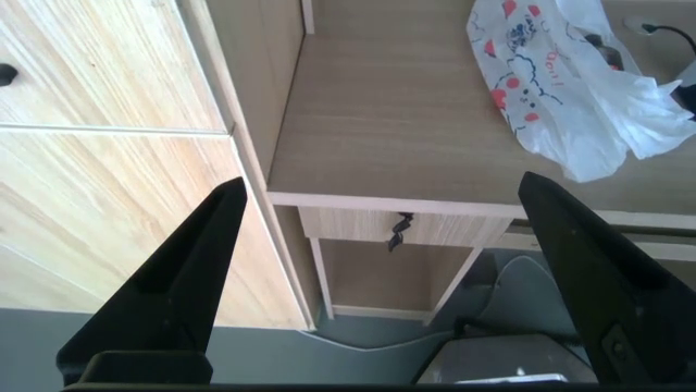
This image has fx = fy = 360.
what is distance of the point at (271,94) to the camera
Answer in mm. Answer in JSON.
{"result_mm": 431}
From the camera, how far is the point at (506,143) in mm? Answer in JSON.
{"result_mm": 473}
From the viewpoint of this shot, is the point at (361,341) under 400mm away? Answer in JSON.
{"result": false}
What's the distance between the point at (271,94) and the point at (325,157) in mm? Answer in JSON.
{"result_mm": 100}
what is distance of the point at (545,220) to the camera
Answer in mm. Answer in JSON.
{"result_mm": 114}
